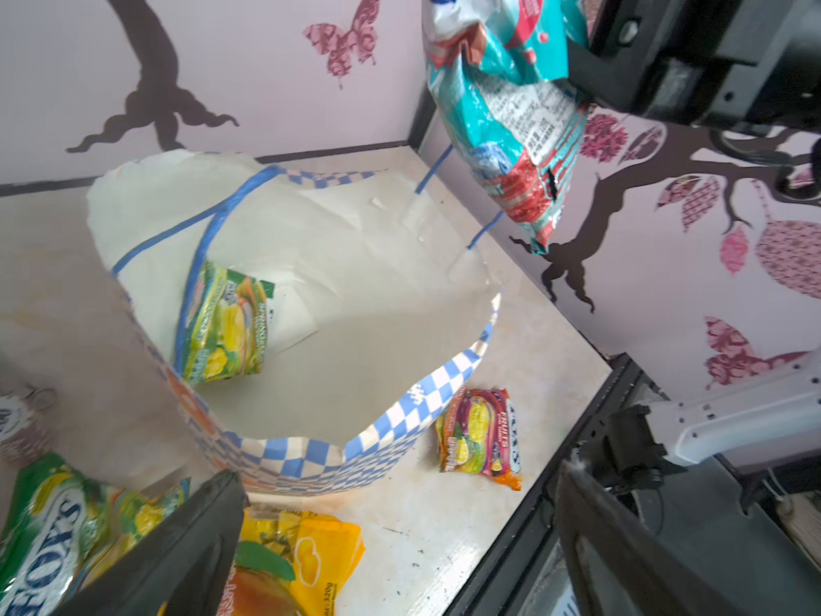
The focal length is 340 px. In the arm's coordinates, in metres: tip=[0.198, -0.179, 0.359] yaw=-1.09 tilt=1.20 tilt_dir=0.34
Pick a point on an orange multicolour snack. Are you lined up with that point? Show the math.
Orange multicolour snack: pixel (477, 428)
Where the gripper would land if it went straight down: (288, 568)
Error right in the picture ≈ 0.231 m
Error up in the picture ≈ 0.150 m
Picture right, in the arm's axes = (cos(yaw), sin(yaw)) = (cos(-1.09), sin(-1.09)) = (0.462, -0.887)
Picture up, in the arm's axes = (-sin(yaw), cos(yaw)) = (0.887, 0.462)
Move = error right × picture right + error up × picture up = 0.231 × (0.462, -0.887) + 0.150 × (0.887, 0.462) = (0.240, -0.136) m
Goal = tip + move = (0.198, -0.179) + (0.240, -0.136) = (0.438, -0.315) m
Length of the move = √(0.240² + (-0.136)²) = 0.276 m
Lined up (within 0.02 m)? 0.276 ≥ 0.02, so no
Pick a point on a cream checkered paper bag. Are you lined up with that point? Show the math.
Cream checkered paper bag: pixel (382, 322)
Where the gripper would land if it went straight down: (288, 568)
Error right in the picture ≈ 0.072 m
Error up in the picture ≈ 0.241 m
Picture right, in the arm's axes = (cos(yaw), sin(yaw)) = (cos(-1.09), sin(-1.09)) = (0.462, -0.887)
Picture up, in the arm's axes = (-sin(yaw), cos(yaw)) = (0.887, 0.462)
Move = error right × picture right + error up × picture up = 0.072 × (0.462, -0.887) + 0.241 × (0.887, 0.462) = (0.247, 0.047) m
Goal = tip + move = (0.198, -0.179) + (0.247, 0.047) = (0.445, -0.132) m
Length of the move = √(0.247² + 0.047²) = 0.251 m
Lined up (within 0.02 m)? 0.251 ≥ 0.02, so no
